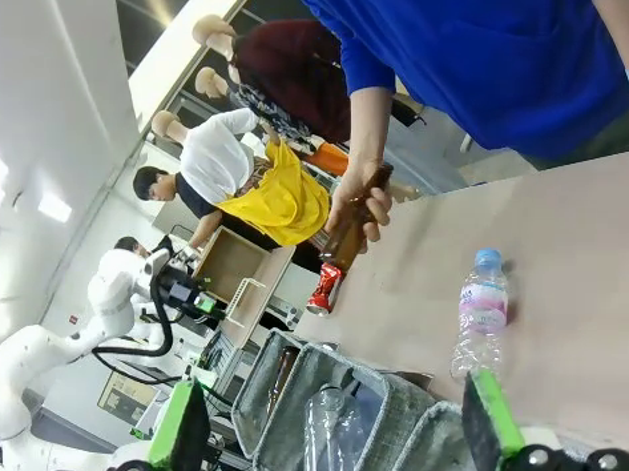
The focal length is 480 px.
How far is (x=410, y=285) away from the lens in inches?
30.31

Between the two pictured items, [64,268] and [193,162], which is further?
[64,268]

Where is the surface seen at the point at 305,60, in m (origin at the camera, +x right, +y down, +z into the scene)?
(-0.042, -0.767, 2.020)

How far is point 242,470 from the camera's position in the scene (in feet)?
7.978

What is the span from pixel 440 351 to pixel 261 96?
1757mm

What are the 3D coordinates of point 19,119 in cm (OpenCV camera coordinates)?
(-191.3, -77.8, 265.9)

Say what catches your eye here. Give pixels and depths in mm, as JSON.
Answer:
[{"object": "white ceiling", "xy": [27, 57], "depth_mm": 2369}]

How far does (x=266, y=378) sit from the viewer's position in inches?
40.37

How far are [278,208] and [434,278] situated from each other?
6.286ft

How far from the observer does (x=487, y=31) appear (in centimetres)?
50.7

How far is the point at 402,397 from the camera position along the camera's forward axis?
46.1 centimetres

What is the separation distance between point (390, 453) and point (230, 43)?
204.1 centimetres

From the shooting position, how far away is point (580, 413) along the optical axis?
0.346 metres

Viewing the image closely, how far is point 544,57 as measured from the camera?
509 millimetres

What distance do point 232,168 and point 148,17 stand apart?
397.1cm

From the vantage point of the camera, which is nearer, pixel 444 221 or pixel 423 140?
pixel 444 221

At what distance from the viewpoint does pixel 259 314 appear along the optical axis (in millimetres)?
2237
